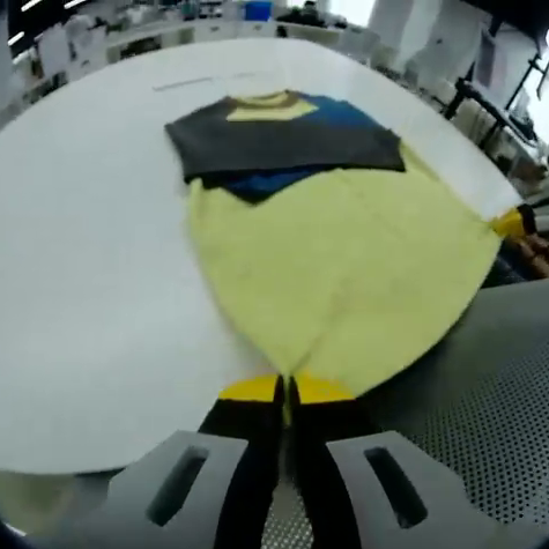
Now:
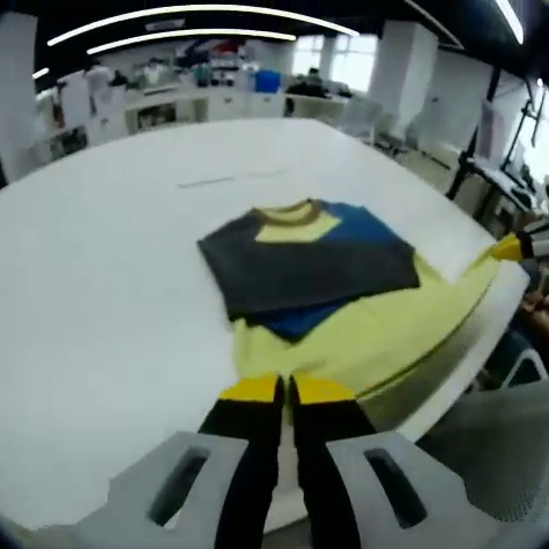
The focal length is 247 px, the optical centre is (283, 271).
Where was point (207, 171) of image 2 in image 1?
[184, 76]
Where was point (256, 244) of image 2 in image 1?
[226, 123]
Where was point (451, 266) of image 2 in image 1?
[442, 165]
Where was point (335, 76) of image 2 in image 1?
[333, 9]
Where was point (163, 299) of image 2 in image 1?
[124, 177]
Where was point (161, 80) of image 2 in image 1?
[145, 19]
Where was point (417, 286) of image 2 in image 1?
[402, 170]
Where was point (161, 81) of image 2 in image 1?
[145, 20]
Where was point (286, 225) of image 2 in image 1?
[259, 108]
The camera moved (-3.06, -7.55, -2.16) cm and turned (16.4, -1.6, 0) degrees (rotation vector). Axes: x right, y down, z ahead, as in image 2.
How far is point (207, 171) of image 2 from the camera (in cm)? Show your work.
Match in image 1: (184, 76)
Lens distortion: too large to triangulate
Depth by eye ~ 53.1 cm
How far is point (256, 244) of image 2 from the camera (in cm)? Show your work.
Match in image 1: (226, 123)
Lens distortion: too large to triangulate
Depth by eye ~ 35.6 cm
